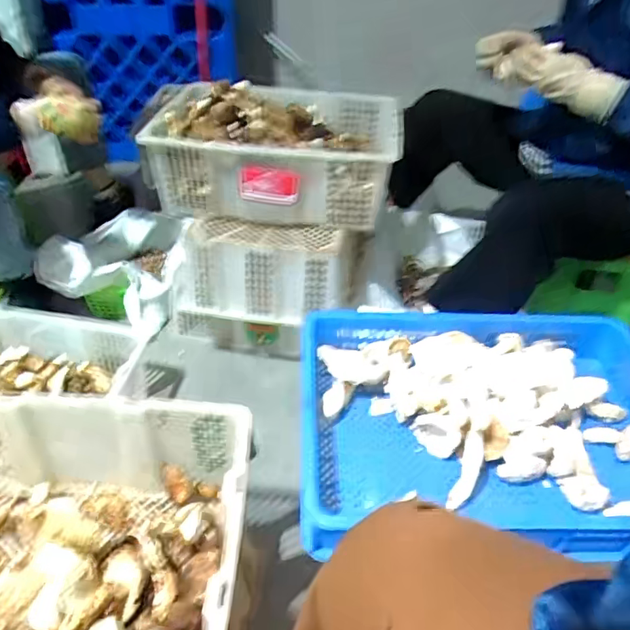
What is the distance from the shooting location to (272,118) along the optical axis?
1014mm

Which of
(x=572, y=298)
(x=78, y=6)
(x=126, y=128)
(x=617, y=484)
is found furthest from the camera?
(x=126, y=128)

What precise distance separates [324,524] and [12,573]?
1.107 ft

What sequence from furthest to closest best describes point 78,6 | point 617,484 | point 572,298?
point 78,6, point 572,298, point 617,484

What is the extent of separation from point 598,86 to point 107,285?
108.6 cm

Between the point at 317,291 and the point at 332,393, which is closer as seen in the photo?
the point at 332,393

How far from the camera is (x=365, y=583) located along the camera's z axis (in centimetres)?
37.8

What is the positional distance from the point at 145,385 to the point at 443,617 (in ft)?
2.96

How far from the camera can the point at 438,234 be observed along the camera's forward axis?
4.753 ft

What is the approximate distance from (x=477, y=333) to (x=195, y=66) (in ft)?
4.92

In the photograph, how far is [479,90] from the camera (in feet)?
3.80

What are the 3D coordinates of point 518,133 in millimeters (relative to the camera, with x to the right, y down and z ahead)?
(501, -447, 1261)

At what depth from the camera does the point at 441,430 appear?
0.79 meters

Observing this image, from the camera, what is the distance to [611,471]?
799 mm

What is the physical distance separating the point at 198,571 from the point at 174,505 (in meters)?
0.18

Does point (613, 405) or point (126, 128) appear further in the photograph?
point (126, 128)

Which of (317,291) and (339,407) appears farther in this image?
(317,291)

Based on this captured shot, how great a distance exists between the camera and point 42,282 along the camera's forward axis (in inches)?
46.64

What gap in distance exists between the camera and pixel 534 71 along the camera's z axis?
897 mm

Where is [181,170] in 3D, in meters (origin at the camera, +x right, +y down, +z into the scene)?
(-0.256, -0.276, 0.979)

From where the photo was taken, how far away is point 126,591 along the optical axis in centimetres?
54.9

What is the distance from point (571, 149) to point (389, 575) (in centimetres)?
98.0

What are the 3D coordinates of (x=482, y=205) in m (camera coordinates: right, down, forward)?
(0.563, -0.368, 1.721)
